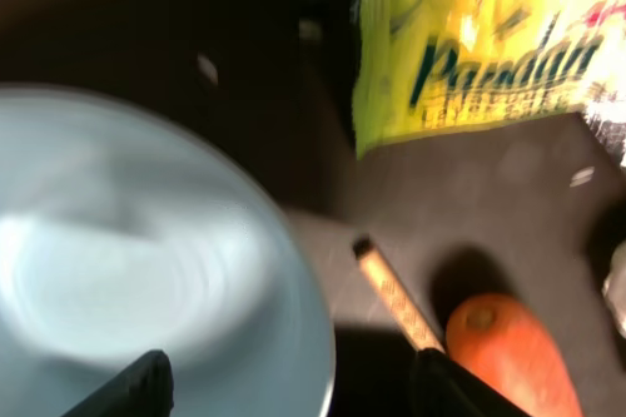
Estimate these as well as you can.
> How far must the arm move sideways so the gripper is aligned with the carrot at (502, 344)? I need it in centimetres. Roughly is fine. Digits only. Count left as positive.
-6
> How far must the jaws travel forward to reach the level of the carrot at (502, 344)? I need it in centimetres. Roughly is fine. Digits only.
2
